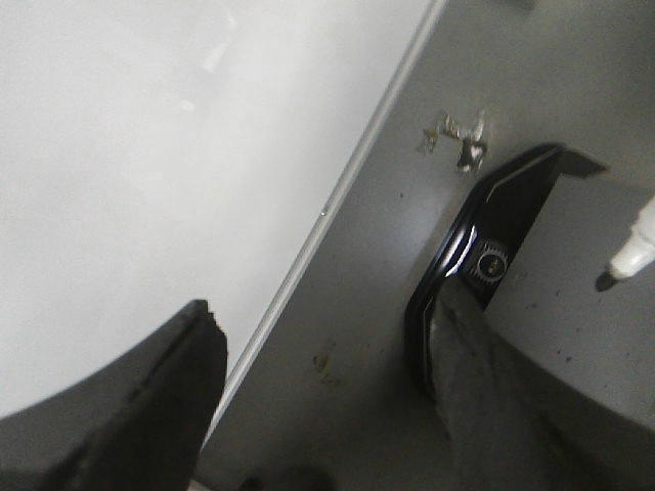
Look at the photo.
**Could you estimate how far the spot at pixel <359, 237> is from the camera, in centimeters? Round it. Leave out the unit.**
106

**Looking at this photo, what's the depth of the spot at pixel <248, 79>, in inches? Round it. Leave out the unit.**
12

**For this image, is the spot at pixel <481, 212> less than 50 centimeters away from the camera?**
nope

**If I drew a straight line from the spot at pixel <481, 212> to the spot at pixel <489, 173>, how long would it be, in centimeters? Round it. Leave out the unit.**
14

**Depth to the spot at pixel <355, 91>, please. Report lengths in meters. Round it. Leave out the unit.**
0.36

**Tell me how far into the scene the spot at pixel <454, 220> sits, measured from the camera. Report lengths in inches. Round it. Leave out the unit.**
41

